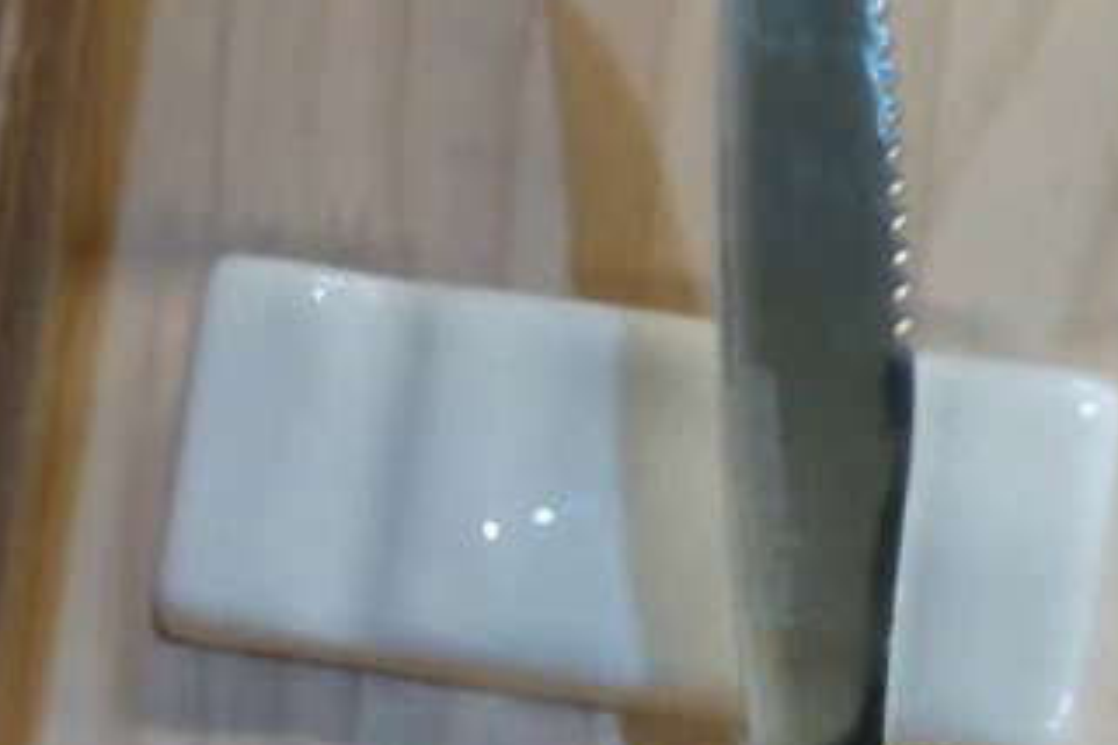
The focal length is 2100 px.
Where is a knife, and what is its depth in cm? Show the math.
Pixel: (816, 328)
Edges: (727, 378), (911, 372)
Span in the image = √((911 - 727)² + (378 - 372)²) = 184 px
Actual span ≈ 1.4 cm
Depth = focal length · actual span / span in the image = 2100 · 1.4 / 184 = 16.0 cm
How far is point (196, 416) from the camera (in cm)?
24.2
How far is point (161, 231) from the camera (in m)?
0.27
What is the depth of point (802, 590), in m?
0.16
